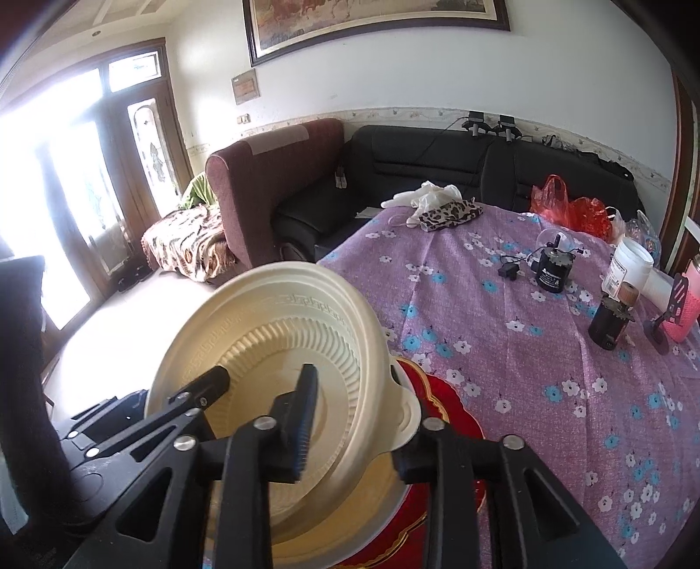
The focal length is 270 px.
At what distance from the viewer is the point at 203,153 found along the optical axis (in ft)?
7.832

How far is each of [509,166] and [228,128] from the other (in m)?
2.434

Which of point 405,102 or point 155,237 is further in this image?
point 155,237

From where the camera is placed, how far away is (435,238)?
490 millimetres

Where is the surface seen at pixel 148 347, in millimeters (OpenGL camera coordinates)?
(-1311, -305, -1425)

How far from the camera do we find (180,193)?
2.565m

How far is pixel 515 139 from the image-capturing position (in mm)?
1044

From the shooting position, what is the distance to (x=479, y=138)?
1.116 m

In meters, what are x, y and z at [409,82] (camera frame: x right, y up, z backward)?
(0.396, 1.349, -1.211)

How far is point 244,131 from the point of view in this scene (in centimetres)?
200.1

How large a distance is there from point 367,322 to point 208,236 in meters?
1.713

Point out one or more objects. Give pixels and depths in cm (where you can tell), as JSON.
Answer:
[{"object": "pink bottle", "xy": [687, 306]}, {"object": "purple flowered cloth", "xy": [525, 350], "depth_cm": 27.5}, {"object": "leopard cloth", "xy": [450, 215], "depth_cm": 51.8}, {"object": "white plate", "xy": [350, 538]}, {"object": "red gold-edged plate", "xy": [446, 394], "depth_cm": 21.0}, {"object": "white tub", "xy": [630, 267]}]

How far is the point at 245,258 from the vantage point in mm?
1369

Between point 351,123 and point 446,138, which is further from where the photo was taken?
point 351,123

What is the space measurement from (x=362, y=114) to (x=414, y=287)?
5.468 ft

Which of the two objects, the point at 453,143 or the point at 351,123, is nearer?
the point at 453,143

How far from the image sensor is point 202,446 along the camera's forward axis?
0.237 feet

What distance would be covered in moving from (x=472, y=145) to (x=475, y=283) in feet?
3.916
